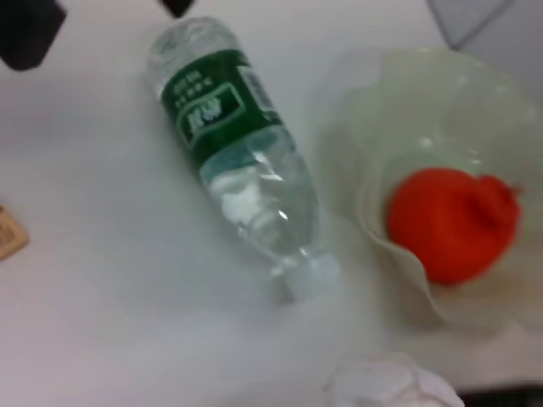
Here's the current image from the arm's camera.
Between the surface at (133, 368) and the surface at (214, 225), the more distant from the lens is the surface at (214, 225).
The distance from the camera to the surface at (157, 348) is 28 centimetres.
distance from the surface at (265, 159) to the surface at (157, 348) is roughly 12 centimetres
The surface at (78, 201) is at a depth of 29 centimetres.
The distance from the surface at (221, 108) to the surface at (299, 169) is 6 centimetres.
